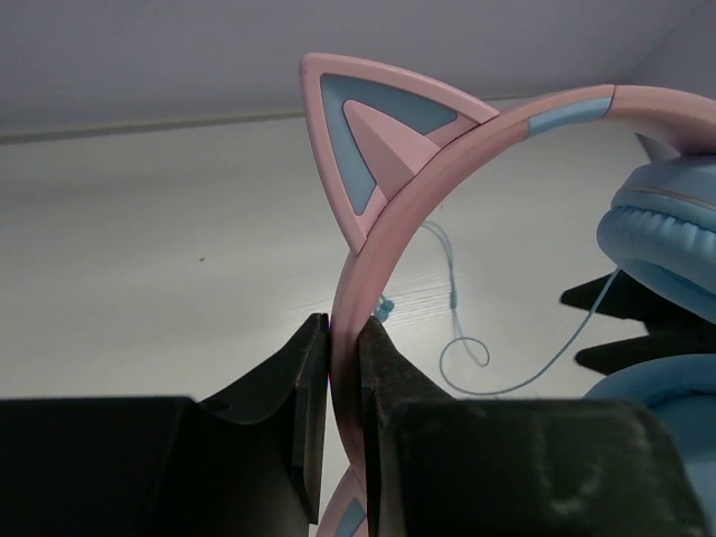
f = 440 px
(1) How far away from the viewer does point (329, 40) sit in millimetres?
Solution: Roughly 584 mm.
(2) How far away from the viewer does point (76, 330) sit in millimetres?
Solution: Roughly 506 mm.
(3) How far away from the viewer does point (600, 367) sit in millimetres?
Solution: Roughly 327 mm.
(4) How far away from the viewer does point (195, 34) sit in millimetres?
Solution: Roughly 520 mm.
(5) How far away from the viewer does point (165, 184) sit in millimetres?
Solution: Roughly 596 mm.
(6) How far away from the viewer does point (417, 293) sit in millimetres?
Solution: Roughly 617 mm.
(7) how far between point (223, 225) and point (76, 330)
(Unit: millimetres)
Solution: It's about 214 mm.
